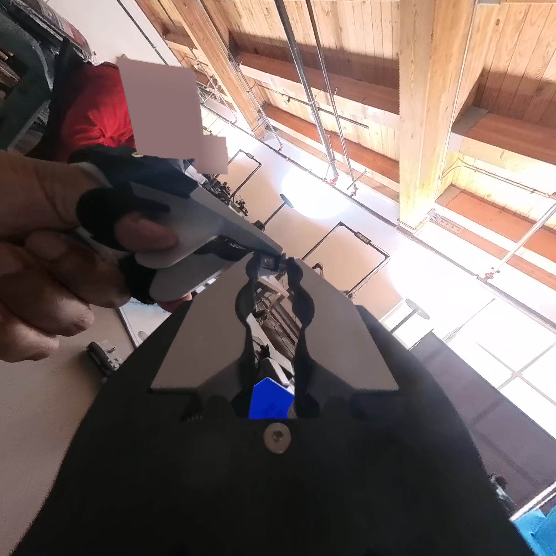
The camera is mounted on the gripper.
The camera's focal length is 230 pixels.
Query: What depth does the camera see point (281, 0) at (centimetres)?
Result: 245.4 cm
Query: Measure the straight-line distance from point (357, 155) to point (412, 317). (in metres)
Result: 2.944 m
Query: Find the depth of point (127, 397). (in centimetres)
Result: 6.1 cm
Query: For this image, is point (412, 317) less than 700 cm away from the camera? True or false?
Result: true
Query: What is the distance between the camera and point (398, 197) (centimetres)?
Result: 408.2 cm
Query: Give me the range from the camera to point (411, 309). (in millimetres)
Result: 3697 mm
